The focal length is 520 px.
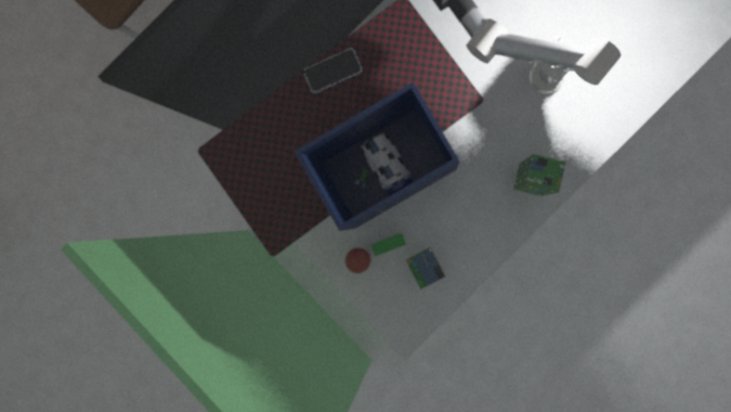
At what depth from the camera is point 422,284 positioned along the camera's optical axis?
4.283 ft

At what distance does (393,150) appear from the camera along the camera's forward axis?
1.284 meters

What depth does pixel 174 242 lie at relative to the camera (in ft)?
4.953

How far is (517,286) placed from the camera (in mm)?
1955

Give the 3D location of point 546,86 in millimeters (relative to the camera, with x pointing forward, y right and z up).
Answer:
(1263, 450, 298)

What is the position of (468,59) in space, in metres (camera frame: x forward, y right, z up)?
(1.326, 0.266, 0.379)

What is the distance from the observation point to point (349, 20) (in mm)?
1956

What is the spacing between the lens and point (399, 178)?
4.149 feet

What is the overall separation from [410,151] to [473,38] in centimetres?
33.9

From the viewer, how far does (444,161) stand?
1326mm

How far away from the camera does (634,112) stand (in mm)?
1264

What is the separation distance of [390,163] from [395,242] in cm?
20.1

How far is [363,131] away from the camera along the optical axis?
127.6 cm

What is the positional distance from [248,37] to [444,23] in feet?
1.906

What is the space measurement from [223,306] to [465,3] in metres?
0.968

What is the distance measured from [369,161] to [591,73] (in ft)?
1.793

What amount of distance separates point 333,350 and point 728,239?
1500 millimetres

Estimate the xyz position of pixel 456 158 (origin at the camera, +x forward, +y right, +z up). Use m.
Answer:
(1.107, 0.195, 0.101)
